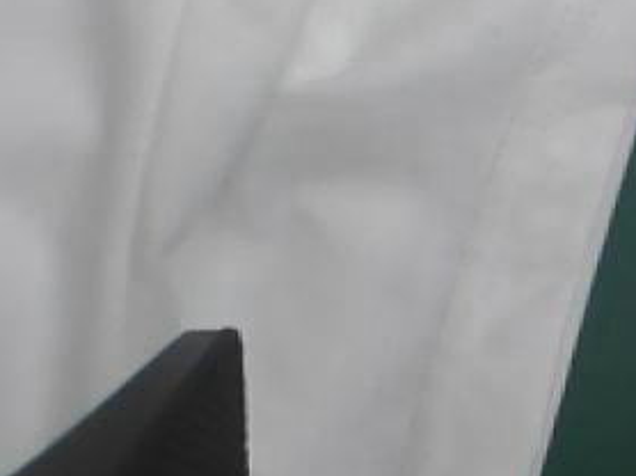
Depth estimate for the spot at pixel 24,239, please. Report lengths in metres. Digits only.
0.200
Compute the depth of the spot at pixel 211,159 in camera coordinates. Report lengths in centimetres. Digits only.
19.4
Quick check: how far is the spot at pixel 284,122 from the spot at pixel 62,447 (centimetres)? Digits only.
10.8
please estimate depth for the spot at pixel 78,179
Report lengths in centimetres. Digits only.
19.7
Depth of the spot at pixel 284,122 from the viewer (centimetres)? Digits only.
19.8
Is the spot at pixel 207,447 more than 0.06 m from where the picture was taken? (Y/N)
Y.
